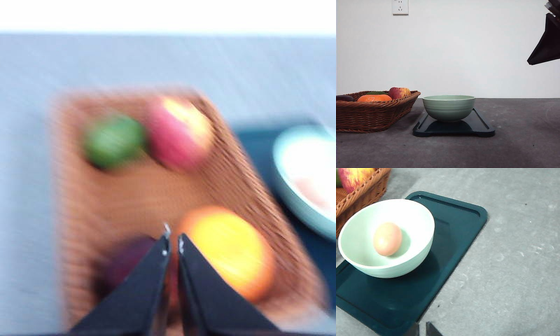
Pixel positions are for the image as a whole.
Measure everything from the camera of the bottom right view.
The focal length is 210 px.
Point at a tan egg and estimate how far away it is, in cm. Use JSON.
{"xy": [387, 239], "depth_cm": 30.9}
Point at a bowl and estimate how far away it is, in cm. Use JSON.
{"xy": [411, 221], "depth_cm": 33.0}
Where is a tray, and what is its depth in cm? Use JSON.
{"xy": [455, 228], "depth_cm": 35.2}
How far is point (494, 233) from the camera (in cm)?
33.8
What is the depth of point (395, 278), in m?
0.315
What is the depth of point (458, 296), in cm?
28.7
